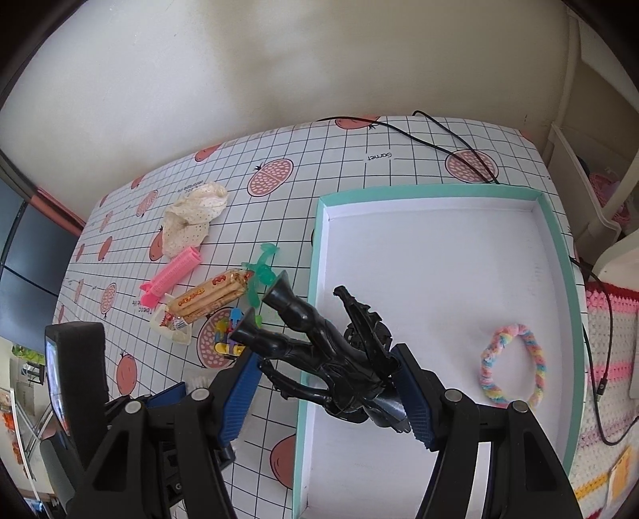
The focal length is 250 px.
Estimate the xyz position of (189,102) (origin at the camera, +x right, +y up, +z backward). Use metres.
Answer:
(-0.274, 0.366, -0.344)

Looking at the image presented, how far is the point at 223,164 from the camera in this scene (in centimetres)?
34.6

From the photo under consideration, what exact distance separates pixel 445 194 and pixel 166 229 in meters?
0.340

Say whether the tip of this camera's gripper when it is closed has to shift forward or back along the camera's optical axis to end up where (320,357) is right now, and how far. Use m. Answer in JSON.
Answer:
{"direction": "back", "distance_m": 0.030}

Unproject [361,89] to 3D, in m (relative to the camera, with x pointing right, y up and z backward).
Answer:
(0.061, 0.311, -0.306)

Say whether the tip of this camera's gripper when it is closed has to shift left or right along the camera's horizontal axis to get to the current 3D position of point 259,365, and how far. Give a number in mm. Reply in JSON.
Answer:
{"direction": "left", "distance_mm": 29}

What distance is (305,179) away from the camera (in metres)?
0.274

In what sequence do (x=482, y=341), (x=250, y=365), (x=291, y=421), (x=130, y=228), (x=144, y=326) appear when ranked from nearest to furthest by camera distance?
(x=250, y=365)
(x=482, y=341)
(x=291, y=421)
(x=144, y=326)
(x=130, y=228)

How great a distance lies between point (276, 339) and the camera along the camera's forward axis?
0.097 metres

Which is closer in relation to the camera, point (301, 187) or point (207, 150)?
point (301, 187)

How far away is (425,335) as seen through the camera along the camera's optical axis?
0.566 feet

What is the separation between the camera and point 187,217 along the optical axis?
0.257 m

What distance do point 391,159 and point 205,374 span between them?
30.9 centimetres

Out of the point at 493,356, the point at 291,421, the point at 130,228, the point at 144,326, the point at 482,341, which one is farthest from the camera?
the point at 130,228

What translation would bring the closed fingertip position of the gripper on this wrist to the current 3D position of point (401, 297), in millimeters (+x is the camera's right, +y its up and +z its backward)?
(61, 23, -59)

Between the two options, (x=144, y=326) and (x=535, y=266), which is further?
(x=144, y=326)

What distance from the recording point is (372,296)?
19.6 cm

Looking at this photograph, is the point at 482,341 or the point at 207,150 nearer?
the point at 482,341

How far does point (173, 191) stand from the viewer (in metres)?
0.368

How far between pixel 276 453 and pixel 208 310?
0.138m

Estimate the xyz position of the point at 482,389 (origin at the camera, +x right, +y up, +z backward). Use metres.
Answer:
(0.119, -0.081, -0.144)

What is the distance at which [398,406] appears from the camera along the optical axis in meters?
0.099

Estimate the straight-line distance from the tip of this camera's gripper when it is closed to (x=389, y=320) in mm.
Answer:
75

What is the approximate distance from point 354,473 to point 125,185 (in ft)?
2.689

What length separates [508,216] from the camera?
7.15 inches

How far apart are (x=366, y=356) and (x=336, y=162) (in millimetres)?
245

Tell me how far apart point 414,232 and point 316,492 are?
9.48 inches
